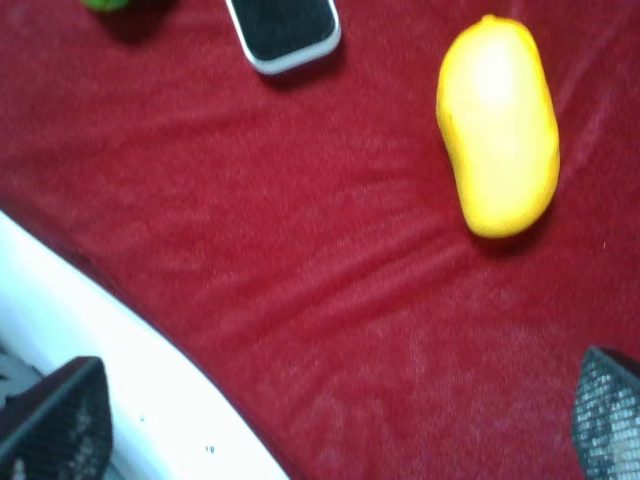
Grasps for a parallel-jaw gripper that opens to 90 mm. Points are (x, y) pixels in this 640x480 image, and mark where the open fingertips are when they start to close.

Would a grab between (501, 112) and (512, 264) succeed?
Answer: No

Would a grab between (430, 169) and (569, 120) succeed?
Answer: Yes

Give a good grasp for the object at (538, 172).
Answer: [[422, 149], [564, 111]]

